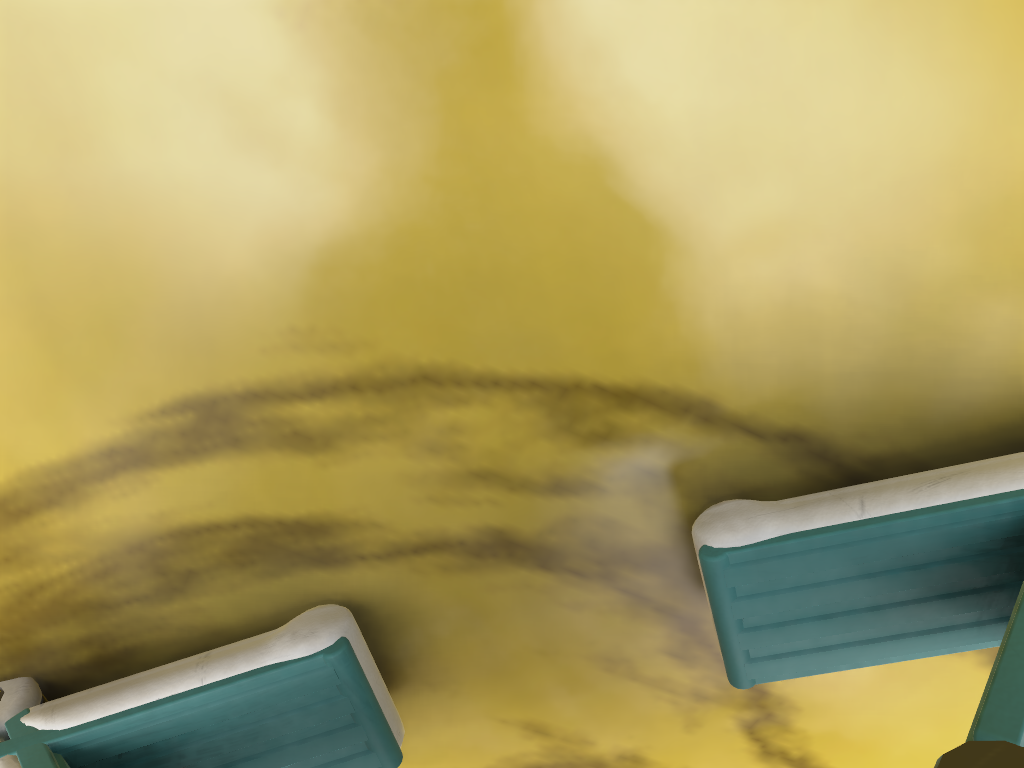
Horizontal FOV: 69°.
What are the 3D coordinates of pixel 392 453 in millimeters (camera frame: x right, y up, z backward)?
(-17, -10, -104)

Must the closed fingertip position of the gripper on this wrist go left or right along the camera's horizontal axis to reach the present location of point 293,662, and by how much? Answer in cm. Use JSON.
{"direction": "left", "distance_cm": 3.4}

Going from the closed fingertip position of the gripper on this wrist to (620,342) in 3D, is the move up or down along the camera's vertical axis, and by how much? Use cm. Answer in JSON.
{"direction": "up", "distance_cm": 2.0}

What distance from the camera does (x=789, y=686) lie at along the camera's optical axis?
0.431 ft

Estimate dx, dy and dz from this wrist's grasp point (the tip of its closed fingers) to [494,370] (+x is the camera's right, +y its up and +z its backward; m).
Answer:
(-0.005, 0.017, 0.073)

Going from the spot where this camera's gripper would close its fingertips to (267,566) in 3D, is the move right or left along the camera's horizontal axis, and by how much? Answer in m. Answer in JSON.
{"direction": "left", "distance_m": 0.040}

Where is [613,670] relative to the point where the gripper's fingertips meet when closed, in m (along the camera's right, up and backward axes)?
(0.014, -0.034, 0.045)

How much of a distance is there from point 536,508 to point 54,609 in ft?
0.248

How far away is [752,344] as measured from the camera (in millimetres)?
98

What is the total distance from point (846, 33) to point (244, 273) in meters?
0.074

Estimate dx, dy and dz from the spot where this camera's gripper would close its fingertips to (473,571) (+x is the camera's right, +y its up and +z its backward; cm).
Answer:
(-0.9, -1.4, 5.7)

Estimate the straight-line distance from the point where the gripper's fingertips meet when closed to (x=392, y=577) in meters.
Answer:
0.063

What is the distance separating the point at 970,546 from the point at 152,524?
0.367 feet

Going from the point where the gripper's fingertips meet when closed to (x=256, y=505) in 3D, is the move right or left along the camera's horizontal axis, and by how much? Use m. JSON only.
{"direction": "left", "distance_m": 0.040}

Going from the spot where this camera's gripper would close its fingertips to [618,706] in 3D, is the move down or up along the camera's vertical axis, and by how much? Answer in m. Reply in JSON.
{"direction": "down", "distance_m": 0.042}

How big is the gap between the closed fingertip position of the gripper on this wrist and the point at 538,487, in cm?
6.4

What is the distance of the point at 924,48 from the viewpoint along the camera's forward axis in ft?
0.269

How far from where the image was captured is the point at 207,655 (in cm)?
11.3

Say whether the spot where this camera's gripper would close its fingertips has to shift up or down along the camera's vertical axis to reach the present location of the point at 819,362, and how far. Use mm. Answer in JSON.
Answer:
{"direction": "up", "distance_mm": 18}

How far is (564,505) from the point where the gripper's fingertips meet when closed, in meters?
0.062
